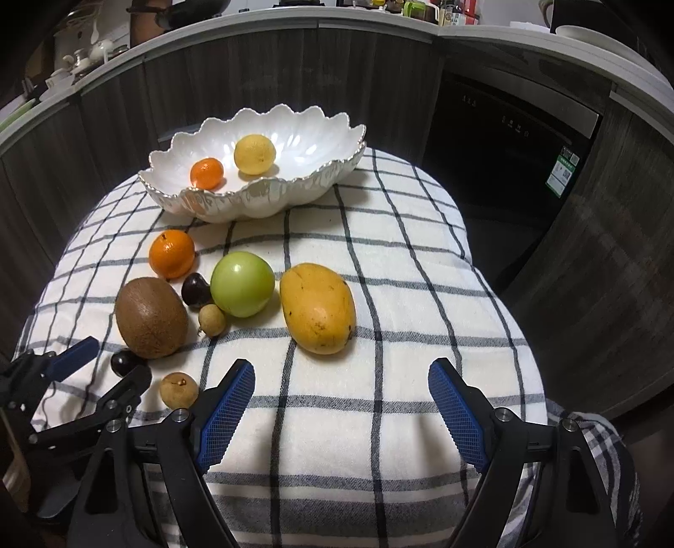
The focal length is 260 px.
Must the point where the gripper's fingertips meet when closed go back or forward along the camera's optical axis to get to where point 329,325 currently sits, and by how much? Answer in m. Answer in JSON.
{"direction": "forward", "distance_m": 0.027}

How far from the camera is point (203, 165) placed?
10.38 inches

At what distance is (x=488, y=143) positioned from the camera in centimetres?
47.0

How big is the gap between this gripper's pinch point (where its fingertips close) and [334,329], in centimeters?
3.0

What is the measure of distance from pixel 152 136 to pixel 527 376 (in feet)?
3.856

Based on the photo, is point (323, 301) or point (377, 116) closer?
point (323, 301)

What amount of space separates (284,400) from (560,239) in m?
0.468

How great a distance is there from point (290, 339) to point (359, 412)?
0.071m

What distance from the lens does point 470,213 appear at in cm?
60.9

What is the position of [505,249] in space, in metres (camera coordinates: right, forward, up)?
(0.362, 0.485, 0.091)

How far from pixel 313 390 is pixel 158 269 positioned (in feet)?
0.561

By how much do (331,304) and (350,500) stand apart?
125mm

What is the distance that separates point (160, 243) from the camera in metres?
0.188

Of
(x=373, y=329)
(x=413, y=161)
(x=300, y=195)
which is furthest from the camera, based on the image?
(x=413, y=161)

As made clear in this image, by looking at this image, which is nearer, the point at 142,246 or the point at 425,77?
the point at 142,246

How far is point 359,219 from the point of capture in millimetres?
274

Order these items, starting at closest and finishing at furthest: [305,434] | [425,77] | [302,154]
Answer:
[305,434]
[302,154]
[425,77]

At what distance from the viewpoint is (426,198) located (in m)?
0.314

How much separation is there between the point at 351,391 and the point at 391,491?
0.073 meters

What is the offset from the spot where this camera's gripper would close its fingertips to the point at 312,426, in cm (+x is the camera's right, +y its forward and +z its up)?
(-1.9, 1.7, -4.8)

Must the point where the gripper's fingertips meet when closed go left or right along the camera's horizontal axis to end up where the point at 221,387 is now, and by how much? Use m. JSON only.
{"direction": "left", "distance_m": 0.048}

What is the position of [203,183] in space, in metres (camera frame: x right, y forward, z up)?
(-0.170, 0.269, 0.133)

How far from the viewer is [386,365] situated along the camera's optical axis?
0.175 metres

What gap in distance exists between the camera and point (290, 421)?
147mm

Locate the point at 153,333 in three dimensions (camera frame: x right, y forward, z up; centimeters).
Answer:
(-12.3, 13.6, -2.8)

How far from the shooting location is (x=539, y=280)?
380mm

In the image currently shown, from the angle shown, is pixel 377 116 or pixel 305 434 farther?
pixel 377 116
